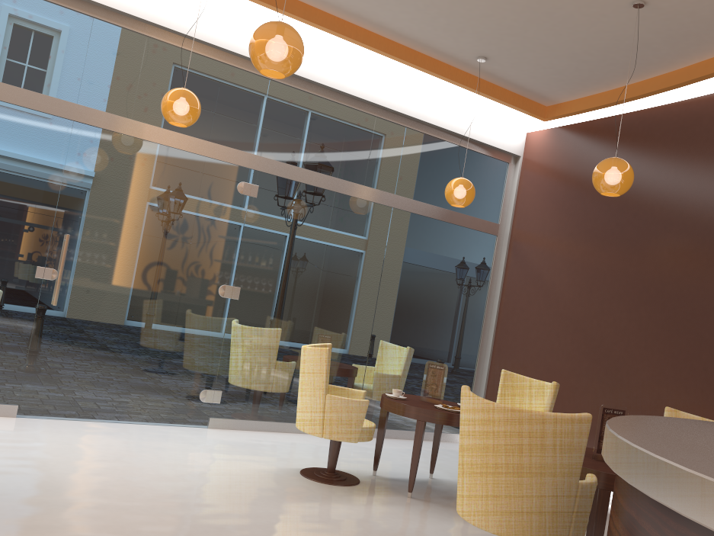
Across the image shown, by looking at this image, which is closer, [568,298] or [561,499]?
[561,499]

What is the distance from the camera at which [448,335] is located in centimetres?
781

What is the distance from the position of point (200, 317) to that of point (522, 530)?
388cm

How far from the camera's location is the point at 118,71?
5.87 meters

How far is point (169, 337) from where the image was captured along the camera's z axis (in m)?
6.16

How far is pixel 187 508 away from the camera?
3994 mm

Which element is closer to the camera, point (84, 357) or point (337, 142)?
point (84, 357)

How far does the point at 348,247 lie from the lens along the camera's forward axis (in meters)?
7.09

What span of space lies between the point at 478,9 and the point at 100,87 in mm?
3285

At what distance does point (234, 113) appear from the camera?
641 centimetres

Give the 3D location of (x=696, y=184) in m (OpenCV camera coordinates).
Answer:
(3.07, -0.75, 6.09)

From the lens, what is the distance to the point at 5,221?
5.46 metres

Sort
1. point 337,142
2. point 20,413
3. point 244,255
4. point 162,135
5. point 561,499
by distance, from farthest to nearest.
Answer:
point 337,142 > point 244,255 > point 162,135 > point 20,413 > point 561,499

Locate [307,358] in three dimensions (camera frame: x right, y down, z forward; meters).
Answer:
(-0.38, 0.69, 5.14)

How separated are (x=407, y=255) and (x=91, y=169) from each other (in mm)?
3359

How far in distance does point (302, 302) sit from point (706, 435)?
193 inches

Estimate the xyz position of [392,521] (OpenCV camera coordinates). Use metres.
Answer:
(0.23, 1.66, 4.41)

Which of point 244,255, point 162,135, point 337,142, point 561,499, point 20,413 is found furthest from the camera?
point 337,142

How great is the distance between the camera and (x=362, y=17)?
6262 mm

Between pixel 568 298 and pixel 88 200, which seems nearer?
pixel 88 200

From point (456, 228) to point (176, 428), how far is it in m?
3.78

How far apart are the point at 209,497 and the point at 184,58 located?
3893 mm

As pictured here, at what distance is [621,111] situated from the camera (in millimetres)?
7180
